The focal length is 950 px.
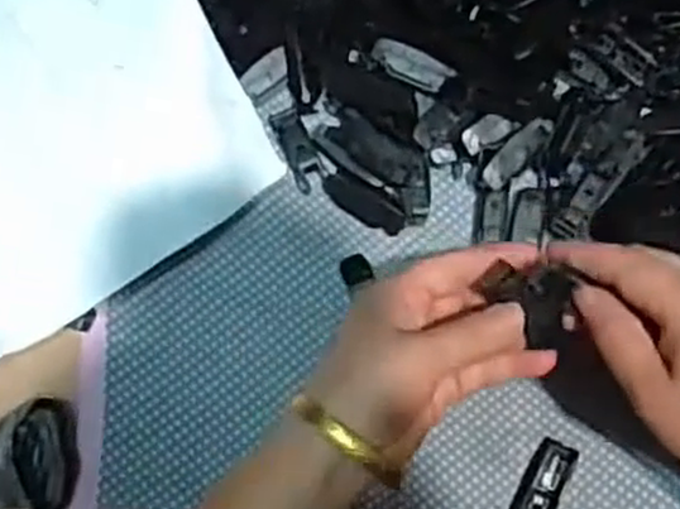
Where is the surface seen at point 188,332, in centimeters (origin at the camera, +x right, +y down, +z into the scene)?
(-8.2, 4.2, 52.8)

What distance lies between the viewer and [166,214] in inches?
19.62

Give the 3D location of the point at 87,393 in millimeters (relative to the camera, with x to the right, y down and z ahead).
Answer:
(-134, 74, 523)

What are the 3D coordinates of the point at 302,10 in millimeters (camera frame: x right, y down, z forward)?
(-20, -134, 519)

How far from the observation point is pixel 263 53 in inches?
20.60

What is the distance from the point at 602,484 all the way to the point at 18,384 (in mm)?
311

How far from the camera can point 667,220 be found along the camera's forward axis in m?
0.487

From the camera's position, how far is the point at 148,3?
19.31 inches

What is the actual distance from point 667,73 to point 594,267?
0.163m

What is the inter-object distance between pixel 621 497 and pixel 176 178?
284 millimetres

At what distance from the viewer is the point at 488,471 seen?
49.3 cm

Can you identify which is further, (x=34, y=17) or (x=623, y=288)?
(x=34, y=17)

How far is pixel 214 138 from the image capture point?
497 millimetres

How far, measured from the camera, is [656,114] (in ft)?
1.656

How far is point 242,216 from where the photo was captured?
0.526m

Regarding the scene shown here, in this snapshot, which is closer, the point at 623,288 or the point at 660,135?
the point at 623,288

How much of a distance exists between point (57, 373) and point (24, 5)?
0.197 meters

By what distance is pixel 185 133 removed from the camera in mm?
495

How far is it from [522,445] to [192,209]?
21.2 cm

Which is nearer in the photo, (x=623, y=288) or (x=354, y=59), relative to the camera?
(x=623, y=288)
